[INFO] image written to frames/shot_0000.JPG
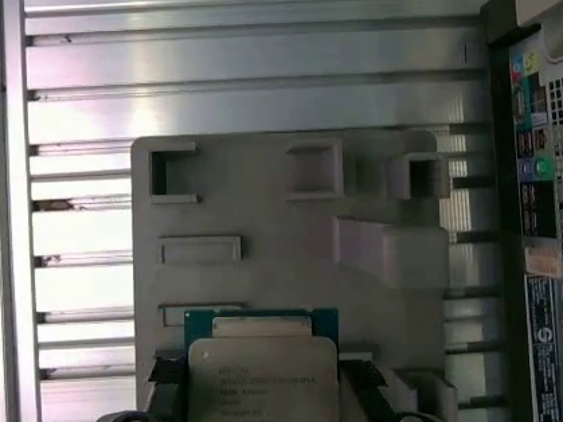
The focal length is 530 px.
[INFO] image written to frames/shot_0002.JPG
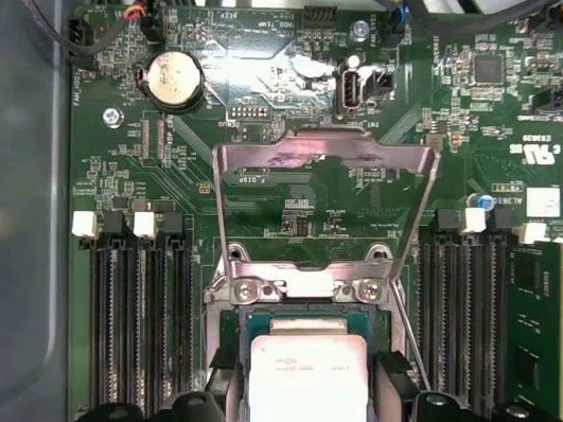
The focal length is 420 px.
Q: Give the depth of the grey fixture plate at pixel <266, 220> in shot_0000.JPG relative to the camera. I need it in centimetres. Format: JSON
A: {"answer_cm": 37.6}
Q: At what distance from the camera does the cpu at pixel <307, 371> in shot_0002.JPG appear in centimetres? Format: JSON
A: {"answer_cm": 14.9}
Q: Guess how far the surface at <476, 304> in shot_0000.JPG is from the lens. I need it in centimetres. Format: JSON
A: {"answer_cm": 40.1}
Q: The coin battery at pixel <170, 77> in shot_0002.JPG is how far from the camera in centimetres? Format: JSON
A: {"answer_cm": 15.6}
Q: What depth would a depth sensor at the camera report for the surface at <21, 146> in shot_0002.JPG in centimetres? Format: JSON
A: {"answer_cm": 13.5}
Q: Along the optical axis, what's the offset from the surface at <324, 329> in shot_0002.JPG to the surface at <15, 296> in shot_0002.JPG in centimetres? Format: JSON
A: {"answer_cm": -2.2}
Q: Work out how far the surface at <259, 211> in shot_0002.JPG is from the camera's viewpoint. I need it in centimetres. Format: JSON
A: {"answer_cm": 16.3}
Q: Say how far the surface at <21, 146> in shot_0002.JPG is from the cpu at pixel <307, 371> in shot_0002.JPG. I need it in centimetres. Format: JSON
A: {"answer_cm": 12.2}
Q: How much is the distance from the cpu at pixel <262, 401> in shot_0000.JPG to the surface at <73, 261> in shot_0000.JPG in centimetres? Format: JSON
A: {"answer_cm": 26.4}
